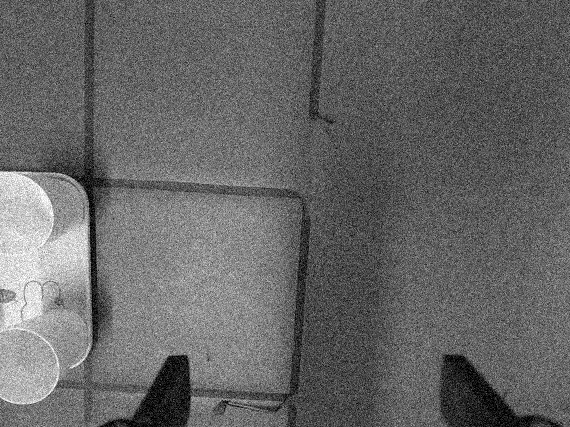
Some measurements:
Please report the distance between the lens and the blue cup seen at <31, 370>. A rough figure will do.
About 43 cm.
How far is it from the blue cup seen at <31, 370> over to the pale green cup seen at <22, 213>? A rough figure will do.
About 17 cm.
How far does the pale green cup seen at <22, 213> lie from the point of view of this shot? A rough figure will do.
About 45 cm.
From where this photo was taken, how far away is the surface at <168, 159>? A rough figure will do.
About 45 cm.
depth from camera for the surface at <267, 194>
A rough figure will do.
About 45 cm.
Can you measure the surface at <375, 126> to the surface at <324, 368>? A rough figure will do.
About 28 cm.
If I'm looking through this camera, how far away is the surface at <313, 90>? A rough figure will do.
About 44 cm.
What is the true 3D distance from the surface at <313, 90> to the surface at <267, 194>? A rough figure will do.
About 12 cm.
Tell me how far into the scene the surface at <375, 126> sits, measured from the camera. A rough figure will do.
About 44 cm.
